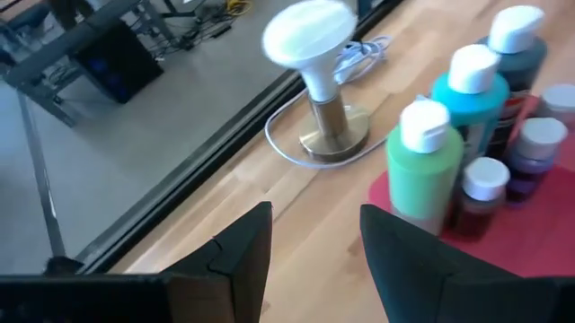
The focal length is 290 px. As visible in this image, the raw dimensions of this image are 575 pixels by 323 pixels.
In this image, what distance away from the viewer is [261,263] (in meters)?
0.086

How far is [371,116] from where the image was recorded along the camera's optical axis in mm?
411

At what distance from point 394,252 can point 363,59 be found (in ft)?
1.363

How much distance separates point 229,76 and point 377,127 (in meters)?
1.990

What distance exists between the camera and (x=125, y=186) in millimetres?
1849

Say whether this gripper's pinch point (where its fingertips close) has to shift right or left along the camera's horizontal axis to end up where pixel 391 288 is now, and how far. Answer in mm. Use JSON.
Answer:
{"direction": "right", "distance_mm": 18}

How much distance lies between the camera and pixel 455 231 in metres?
0.277

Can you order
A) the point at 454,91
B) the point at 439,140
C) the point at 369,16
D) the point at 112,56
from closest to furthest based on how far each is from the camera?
the point at 439,140, the point at 454,91, the point at 369,16, the point at 112,56

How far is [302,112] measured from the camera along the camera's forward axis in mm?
459

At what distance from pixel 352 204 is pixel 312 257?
78 millimetres

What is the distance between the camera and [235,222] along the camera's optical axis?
87 millimetres

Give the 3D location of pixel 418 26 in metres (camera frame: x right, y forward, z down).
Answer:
(0.219, 0.493, -0.235)

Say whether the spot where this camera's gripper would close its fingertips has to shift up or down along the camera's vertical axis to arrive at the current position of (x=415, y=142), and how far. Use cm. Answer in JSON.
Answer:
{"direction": "up", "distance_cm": 3.3}

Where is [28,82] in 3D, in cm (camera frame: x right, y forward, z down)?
(-203.8, 224.1, -63.3)

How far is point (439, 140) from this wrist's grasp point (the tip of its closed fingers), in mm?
115

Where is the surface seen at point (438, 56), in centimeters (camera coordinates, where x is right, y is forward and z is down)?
(22.5, 43.7, -16.4)

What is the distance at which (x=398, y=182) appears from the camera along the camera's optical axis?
213 millimetres

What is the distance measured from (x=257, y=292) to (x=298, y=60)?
0.227 m

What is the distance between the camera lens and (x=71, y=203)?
192.1 centimetres

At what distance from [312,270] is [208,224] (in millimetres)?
157

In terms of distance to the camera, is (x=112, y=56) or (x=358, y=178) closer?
(x=358, y=178)

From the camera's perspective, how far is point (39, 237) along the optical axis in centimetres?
182.0

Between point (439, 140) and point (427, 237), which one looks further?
point (439, 140)

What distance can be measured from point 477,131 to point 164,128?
214.2 centimetres

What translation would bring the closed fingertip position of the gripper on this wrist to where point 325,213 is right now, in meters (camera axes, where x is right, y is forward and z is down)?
(0.032, 0.237, 0.040)

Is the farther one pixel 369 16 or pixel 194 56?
pixel 194 56

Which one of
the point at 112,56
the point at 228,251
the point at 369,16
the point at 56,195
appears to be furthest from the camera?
the point at 112,56
